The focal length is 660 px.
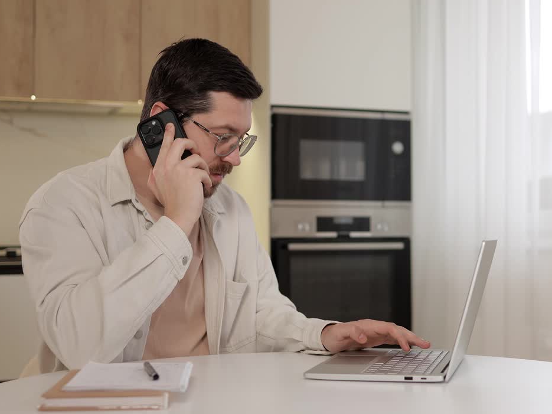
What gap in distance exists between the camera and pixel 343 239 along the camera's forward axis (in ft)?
9.90

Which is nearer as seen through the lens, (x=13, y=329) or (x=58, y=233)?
(x=58, y=233)

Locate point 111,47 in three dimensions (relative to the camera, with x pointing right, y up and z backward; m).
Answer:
(-0.82, 0.79, -3.30)

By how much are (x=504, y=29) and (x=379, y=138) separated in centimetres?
79

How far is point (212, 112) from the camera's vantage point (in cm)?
145

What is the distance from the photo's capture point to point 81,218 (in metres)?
1.31

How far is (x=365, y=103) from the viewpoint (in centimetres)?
305

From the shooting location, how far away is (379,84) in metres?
3.07

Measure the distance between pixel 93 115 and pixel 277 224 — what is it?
4.38 feet

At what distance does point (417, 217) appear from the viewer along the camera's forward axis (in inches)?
121

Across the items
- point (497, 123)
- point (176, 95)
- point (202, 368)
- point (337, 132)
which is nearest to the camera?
point (202, 368)

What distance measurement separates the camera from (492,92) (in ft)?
8.42

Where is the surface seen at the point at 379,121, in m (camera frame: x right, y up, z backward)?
(0.49, 0.40, -3.08)

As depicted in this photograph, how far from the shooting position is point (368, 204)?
306cm

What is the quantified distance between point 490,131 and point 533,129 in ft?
0.91

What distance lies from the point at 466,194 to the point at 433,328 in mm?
651

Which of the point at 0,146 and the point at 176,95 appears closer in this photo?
the point at 176,95

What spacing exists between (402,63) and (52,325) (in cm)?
237

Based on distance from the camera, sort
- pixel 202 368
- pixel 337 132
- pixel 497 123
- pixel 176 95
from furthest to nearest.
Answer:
pixel 337 132 → pixel 497 123 → pixel 176 95 → pixel 202 368

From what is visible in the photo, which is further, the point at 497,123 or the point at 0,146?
the point at 0,146

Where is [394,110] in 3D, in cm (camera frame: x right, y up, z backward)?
(56, 46, -310)

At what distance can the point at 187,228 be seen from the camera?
1.22 metres

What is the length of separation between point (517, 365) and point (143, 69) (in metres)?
2.65
